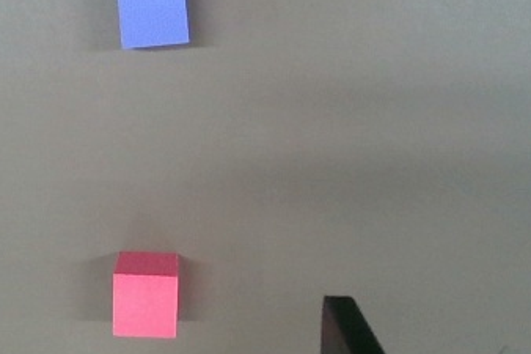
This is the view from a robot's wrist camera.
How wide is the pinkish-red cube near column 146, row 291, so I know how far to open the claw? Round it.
Approximately 6 cm.
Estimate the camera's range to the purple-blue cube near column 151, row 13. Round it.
Approximately 54 cm.
